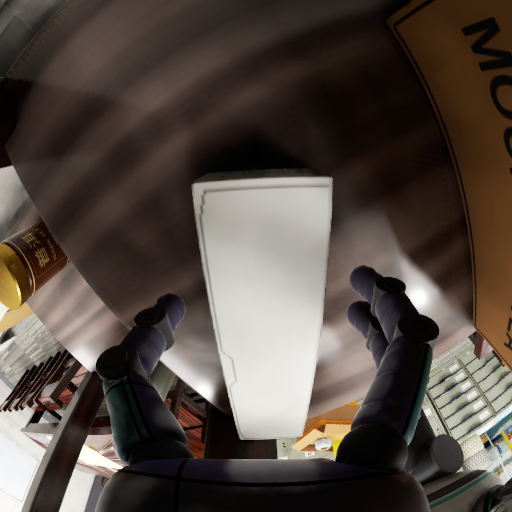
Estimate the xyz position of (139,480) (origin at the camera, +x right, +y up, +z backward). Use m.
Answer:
(-0.017, -0.033, -0.024)

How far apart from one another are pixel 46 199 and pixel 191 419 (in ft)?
6.149

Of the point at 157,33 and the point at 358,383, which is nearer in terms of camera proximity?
the point at 157,33

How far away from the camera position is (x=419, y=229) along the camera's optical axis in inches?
4.24

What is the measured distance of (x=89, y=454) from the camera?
4.623 feet

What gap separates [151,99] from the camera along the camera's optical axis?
8.3 centimetres

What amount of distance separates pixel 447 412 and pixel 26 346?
4424 millimetres

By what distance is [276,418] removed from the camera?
0.130 m

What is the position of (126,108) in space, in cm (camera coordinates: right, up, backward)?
(-5.5, 6.3, -8.4)

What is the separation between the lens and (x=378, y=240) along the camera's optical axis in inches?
4.35

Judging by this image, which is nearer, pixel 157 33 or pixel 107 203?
pixel 157 33

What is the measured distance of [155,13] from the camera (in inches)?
2.57

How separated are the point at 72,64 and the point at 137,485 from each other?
0.151 meters

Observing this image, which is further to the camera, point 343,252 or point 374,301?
point 343,252

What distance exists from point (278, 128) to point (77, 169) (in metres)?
0.095

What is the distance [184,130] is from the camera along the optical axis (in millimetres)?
90

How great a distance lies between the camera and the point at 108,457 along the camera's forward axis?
1.354 meters

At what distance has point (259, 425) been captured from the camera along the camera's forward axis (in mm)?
134

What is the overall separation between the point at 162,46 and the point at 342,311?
15.5 cm

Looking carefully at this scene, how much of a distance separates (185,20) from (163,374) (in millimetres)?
332

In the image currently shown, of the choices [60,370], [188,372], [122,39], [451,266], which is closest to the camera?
[122,39]

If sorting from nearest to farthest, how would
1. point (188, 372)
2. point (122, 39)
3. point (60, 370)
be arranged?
point (122, 39) < point (188, 372) < point (60, 370)

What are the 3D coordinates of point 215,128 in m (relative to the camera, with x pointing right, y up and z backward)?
(-0.016, 0.051, -0.090)
